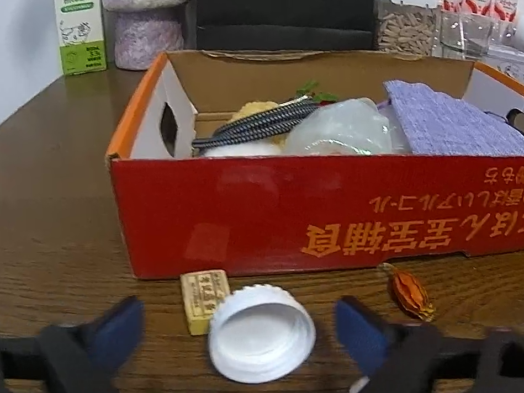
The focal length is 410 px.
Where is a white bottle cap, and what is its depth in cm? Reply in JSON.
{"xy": [261, 343], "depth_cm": 16.3}
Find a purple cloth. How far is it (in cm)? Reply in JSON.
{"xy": [453, 122], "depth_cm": 27.2}
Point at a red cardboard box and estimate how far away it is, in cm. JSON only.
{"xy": [354, 213], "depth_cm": 18.8}
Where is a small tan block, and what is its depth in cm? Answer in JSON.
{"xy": [205, 301], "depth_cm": 18.3}
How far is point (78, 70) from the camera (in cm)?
59.0
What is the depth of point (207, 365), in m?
0.17
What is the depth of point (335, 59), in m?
0.37
